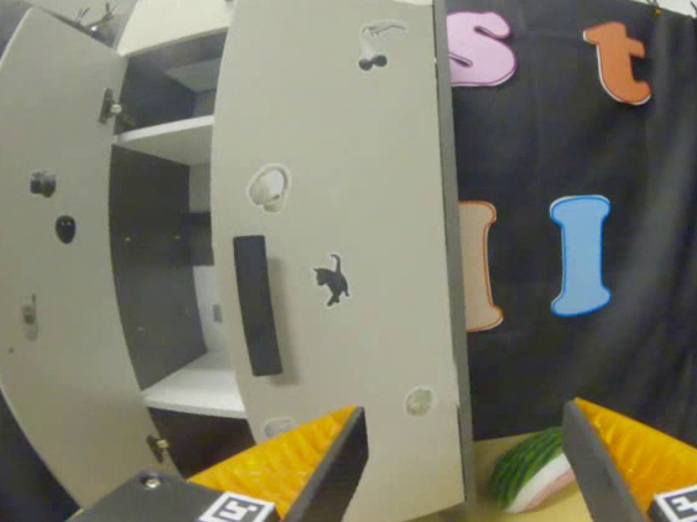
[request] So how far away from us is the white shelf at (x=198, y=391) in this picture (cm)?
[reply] The white shelf at (x=198, y=391) lies at roughly 60.7 cm from the camera.
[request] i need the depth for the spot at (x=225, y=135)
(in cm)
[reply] The distance between the lens and the spot at (x=225, y=135) is 36.2 cm.
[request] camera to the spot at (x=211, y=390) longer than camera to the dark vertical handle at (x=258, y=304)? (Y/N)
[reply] Y
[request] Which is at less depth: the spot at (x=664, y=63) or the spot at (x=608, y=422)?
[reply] When the spot at (x=664, y=63) and the spot at (x=608, y=422) are compared by distance to the camera, the closer is the spot at (x=608, y=422).
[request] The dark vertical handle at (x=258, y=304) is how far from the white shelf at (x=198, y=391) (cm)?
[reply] The distance of the white shelf at (x=198, y=391) from the dark vertical handle at (x=258, y=304) is about 33.7 cm.
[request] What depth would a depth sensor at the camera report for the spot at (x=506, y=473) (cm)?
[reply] The distance between the lens and the spot at (x=506, y=473) is 60.3 cm.
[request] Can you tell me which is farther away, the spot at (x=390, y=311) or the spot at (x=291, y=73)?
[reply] Of the spot at (x=390, y=311) and the spot at (x=291, y=73), the one farther from the camera is the spot at (x=390, y=311).
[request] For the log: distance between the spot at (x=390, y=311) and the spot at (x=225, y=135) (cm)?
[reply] Measured point to point, the spot at (x=390, y=311) and the spot at (x=225, y=135) are 28.3 cm apart.
